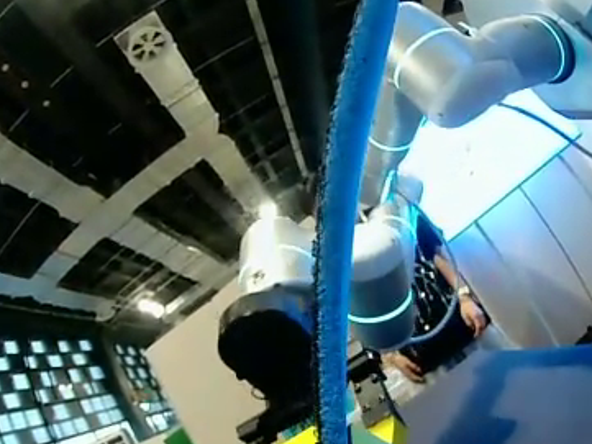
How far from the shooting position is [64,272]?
6429mm

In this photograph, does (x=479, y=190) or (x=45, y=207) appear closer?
(x=479, y=190)

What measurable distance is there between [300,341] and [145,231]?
24.578ft

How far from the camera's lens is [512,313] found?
1.898 metres

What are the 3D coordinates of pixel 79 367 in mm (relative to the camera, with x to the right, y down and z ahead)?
(-5664, 3304, 7020)

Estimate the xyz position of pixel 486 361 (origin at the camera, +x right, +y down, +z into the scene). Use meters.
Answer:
(0.472, 0.333, 0.716)

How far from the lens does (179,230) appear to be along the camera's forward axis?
300.78 inches

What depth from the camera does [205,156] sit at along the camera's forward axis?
6.486 metres

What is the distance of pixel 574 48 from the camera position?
37.8cm

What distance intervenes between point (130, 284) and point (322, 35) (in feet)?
23.517

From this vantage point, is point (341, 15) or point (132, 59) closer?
point (132, 59)

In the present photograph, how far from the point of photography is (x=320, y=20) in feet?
17.513

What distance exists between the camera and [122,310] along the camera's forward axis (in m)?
8.228

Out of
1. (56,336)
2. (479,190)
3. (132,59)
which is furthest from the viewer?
(56,336)

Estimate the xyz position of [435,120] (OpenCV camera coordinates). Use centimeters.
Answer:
(16.9, -13.5, 40.0)

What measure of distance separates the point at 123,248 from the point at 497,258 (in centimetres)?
731.1

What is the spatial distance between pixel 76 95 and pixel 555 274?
624.2 centimetres

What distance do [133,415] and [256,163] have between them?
265.88 inches

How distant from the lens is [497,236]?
6.840 ft

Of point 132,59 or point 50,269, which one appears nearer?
point 132,59

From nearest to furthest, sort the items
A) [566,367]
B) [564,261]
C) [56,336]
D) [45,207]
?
[566,367]
[564,261]
[45,207]
[56,336]

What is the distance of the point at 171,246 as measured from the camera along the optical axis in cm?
773.2

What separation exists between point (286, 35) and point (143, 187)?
3735 mm
